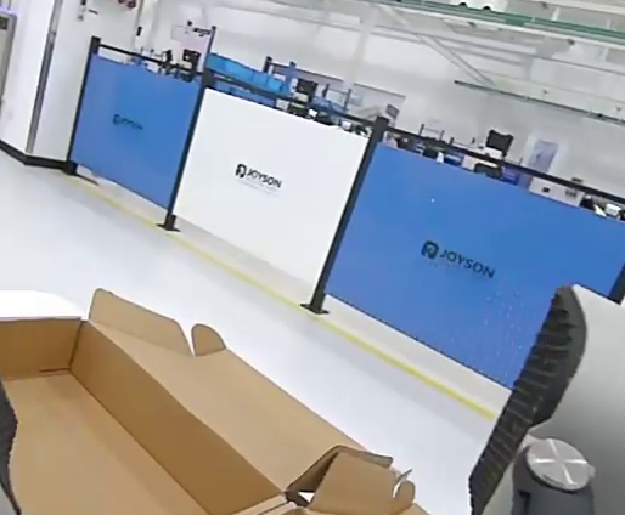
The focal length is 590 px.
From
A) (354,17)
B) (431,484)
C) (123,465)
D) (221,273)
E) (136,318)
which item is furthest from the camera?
(354,17)

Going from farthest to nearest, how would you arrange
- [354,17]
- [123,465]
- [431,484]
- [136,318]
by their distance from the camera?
[354,17], [431,484], [136,318], [123,465]

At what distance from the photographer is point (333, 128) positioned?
340.7 cm

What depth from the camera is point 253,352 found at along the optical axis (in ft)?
8.382

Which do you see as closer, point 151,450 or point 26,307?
point 151,450

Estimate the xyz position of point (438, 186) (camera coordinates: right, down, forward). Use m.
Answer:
(0.604, -0.350, 3.139)

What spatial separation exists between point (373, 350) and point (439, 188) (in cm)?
91.4

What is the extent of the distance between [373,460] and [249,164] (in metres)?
3.288

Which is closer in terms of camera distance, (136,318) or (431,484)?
(136,318)

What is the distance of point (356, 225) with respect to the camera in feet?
11.087

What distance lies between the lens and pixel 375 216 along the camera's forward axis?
3316mm

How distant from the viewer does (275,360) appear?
2.566 m

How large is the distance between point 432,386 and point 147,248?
1763 millimetres

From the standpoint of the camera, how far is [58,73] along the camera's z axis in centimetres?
382.7

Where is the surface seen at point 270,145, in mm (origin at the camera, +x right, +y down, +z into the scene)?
(-317, -658, 3618)

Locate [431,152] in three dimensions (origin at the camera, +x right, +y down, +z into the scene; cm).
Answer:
(60.2, -56.1, 334.2)

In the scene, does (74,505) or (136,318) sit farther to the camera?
(136,318)

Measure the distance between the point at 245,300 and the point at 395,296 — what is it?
0.829 m

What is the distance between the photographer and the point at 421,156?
3.175 metres

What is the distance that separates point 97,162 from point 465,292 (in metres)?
2.802

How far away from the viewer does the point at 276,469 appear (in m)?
0.512

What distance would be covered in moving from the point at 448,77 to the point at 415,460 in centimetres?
411.6

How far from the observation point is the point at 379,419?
2.366 meters
